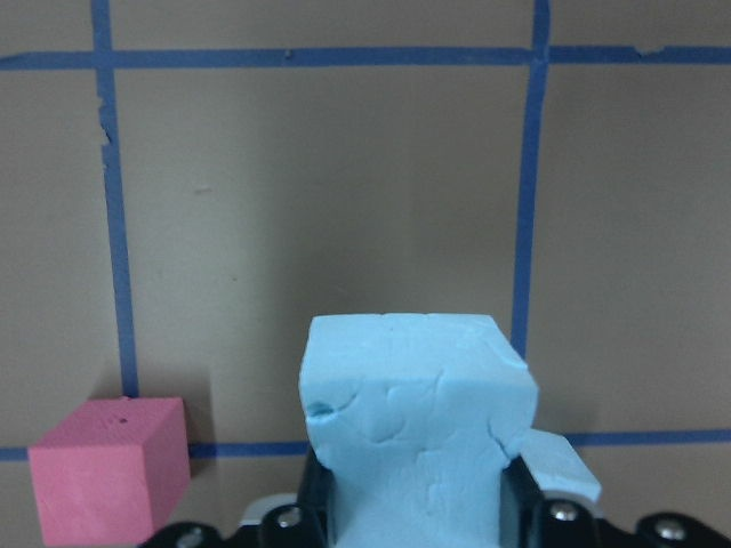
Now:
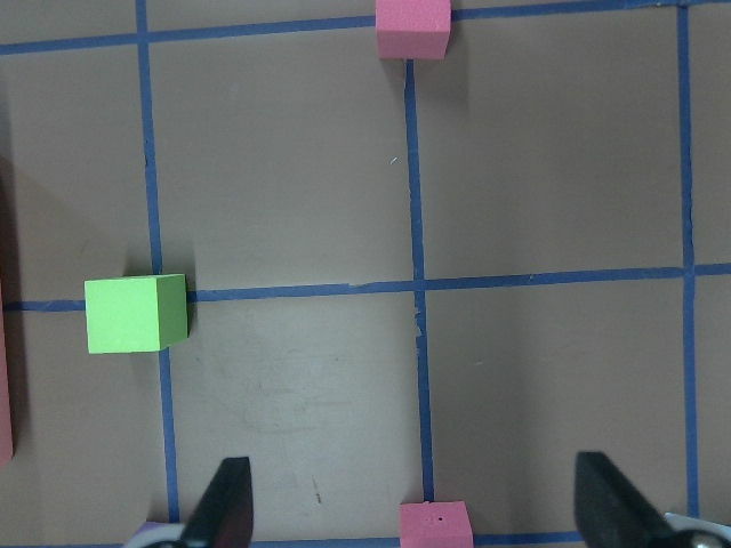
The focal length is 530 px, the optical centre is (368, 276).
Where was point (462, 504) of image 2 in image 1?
[176, 401]
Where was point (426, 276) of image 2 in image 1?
[115, 45]
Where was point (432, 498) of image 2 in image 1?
[135, 392]
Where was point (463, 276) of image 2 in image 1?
[175, 46]
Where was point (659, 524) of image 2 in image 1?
on the gripper
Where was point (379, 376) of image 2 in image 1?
[46, 207]
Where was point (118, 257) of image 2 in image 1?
out of view
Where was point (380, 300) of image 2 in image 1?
[40, 81]
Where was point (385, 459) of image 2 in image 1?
[63, 337]
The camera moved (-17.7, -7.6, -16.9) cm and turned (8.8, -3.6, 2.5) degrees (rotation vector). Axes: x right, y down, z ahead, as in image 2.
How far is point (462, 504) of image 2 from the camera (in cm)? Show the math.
In image 1: (176, 401)
Lens distortion: small
Without the rotation = (176, 401) rotated by (-8.8, 3.6, -2.5) degrees = (212, 495)
Disparity in x = 212 − 462 = -250 px
Pixels from centre = 212 − 368 = -156 px
Depth = (focal length × move right − pixels from centre × move ahead) ÷ disparity = (530 × (-17.7) − (-156) × (-16.9)) ÷ (-250) = (-9381 − 2636.4) ÷ (-250) = -12017.4 ÷ (-250) = 48.1 cm
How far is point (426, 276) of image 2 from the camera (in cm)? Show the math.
In image 1: (115, 45)
Lens distortion: small
Without the rotation = (115, 45) rotated by (-8.8, 3.6, -2.5) degrees = (159, 151)
Disparity in x = 159 − 426 = -267 px
Pixels from centre = 159 − 368 = -209 px
Depth = (focal length × move right − pixels from centre × move ahead) ÷ disparity = (530 × (-17.7) − (-209) × (-16.9)) ÷ (-267) = (-9381 − 3532.1) ÷ (-267) = -12913.1 ÷ (-267) = 48.4 cm
